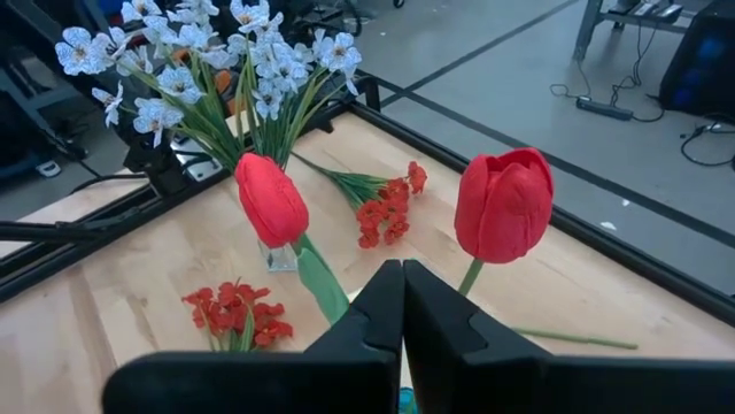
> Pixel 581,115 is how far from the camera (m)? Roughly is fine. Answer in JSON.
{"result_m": 2.1}
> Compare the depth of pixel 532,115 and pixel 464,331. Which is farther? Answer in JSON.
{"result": "pixel 532,115"}
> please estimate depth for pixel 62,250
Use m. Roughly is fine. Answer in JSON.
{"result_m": 0.6}
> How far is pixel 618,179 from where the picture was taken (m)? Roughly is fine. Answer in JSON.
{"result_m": 1.8}
